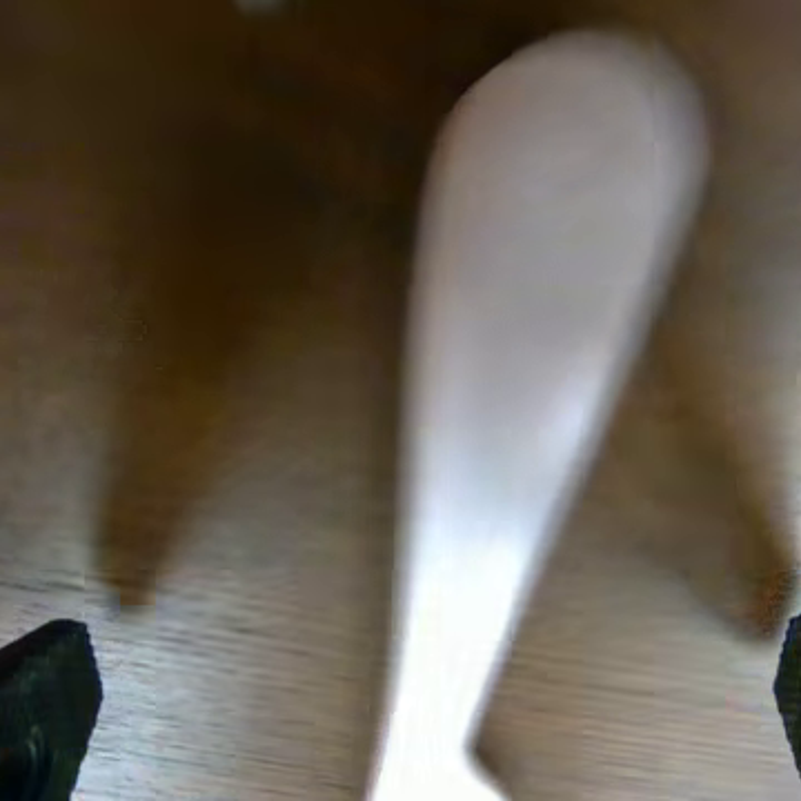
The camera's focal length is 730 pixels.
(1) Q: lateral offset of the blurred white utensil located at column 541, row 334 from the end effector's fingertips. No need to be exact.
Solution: Around 1cm right.
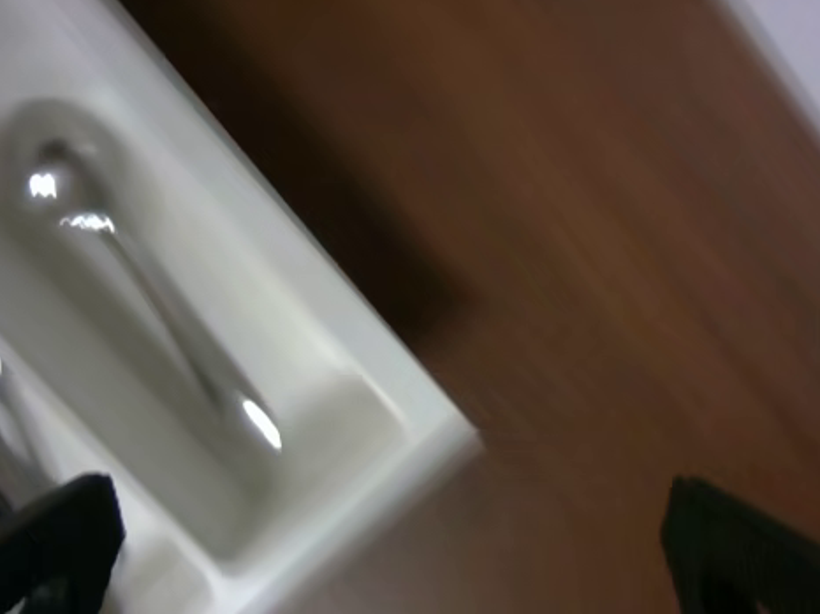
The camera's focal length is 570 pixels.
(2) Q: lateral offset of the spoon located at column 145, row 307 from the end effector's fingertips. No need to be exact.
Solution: Around 11cm left.
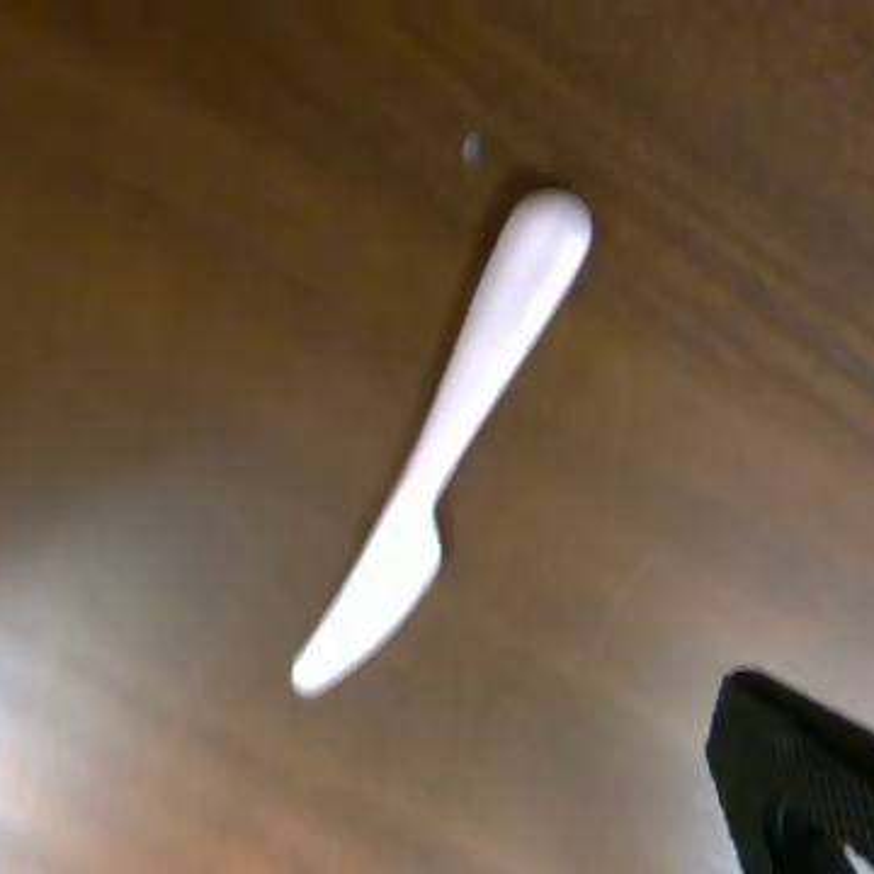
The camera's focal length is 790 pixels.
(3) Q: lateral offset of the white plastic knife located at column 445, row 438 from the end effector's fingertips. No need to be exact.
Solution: Around 3cm right.
